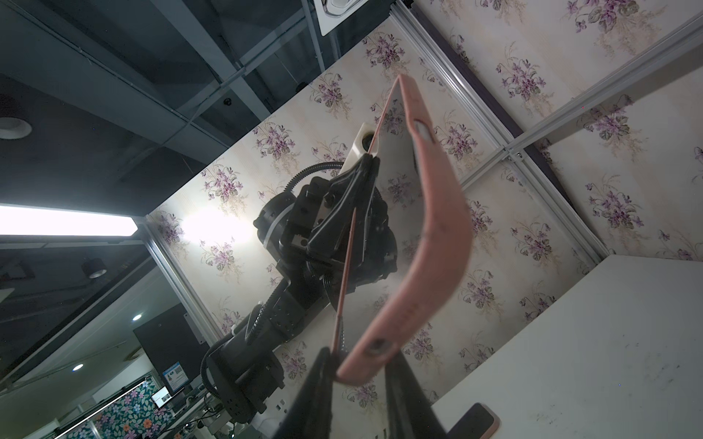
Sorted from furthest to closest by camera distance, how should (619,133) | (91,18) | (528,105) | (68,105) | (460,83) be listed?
(68,105), (91,18), (460,83), (528,105), (619,133)

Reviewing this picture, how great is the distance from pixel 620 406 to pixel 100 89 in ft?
9.171

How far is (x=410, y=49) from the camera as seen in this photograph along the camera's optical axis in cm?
80.2

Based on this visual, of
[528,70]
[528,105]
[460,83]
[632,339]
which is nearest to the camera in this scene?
[632,339]

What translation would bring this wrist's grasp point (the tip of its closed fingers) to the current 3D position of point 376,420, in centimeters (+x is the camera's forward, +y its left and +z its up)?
(62.9, -5.8, -50.8)

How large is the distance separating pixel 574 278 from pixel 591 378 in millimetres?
366

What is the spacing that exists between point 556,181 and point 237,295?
1026 millimetres

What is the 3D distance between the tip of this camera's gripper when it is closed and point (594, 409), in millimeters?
562

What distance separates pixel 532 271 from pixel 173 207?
1134 millimetres

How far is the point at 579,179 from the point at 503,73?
345mm

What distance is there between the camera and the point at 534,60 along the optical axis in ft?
1.981

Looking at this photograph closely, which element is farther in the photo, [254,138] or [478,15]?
[254,138]

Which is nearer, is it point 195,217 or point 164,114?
point 195,217

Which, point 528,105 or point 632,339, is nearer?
point 632,339

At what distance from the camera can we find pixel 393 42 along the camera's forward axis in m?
0.805

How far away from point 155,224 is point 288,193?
0.748 meters

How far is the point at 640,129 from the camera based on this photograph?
0.497m

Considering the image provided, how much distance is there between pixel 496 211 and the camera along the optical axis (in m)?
0.760

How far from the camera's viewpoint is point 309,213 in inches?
8.71

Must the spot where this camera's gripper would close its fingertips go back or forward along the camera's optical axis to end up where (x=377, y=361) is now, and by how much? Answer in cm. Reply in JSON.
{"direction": "back", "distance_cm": 2.8}

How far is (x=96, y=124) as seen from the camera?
207.0cm

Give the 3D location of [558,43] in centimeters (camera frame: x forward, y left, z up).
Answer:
(53.7, -43.9, 35.5)

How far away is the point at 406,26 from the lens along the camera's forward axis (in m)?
0.788

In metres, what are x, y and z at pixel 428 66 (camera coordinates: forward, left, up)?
(0.796, -0.234, 0.455)

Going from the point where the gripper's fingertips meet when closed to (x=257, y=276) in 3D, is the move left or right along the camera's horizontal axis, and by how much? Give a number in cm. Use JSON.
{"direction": "left", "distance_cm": 30.9}

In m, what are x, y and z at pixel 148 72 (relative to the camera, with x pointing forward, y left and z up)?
(2.250, 1.906, 1.232)

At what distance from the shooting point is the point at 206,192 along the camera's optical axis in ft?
2.603
